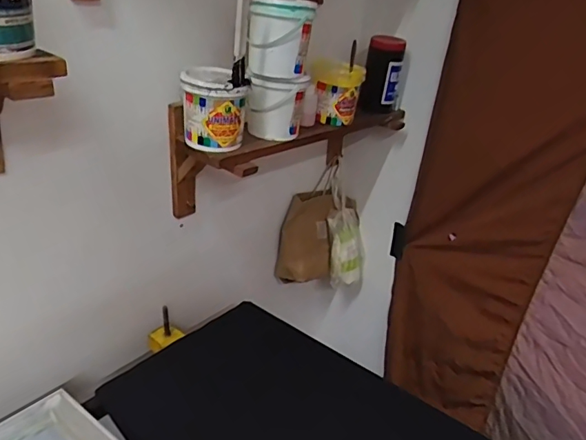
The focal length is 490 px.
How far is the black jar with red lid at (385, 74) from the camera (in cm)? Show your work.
Edge pixels: (389, 35), (374, 112)
Real size ≈ 19.6 cm
Size in pixels = √((389 - 374)² + (112 - 35)²) = 78 px
Depth = focal length · real size / size in pixels = 490 · 19.6 / 78 = 123.1 cm
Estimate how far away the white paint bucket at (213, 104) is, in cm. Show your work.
Edge pixels: (215, 67), (215, 152)
Real size ≈ 15.6 cm
Size in pixels = 152 - 67 = 85 px
Depth = focal length · real size / size in pixels = 490 · 15.6 / 85 = 89.9 cm
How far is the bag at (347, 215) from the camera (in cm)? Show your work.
Edge pixels: (339, 157), (345, 284)
Real size ≈ 38.4 cm
Size in pixels = √((345 - 339)² + (284 - 157)²) = 127 px
Depth = focal length · real size / size in pixels = 490 · 38.4 / 127 = 148.2 cm
